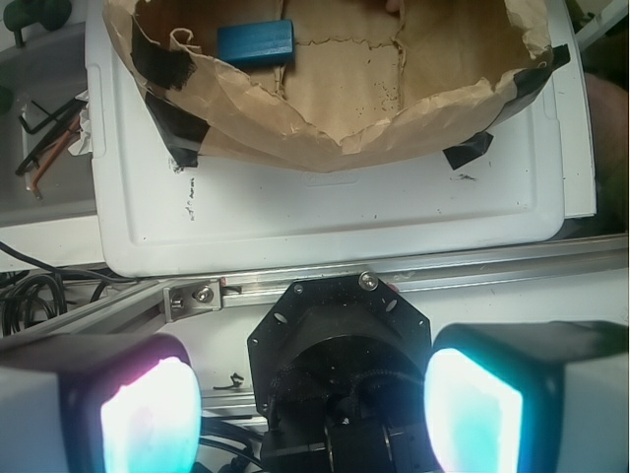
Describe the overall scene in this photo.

An open brown paper bag with black tape on its edges sits on a white plastic surface, with a blue block inside it. Below are metal rails, a black mechanical part and some dark cables, while a grey container with tools is at the left. Two glowing gripper fingers show at the bottom corners.

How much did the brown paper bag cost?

The photo can't show what the paper bag cost.

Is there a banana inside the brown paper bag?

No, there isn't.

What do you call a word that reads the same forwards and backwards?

A palindrome.

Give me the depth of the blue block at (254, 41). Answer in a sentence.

Measured from the camera, the blue block at (254, 41) is 234 mm away.

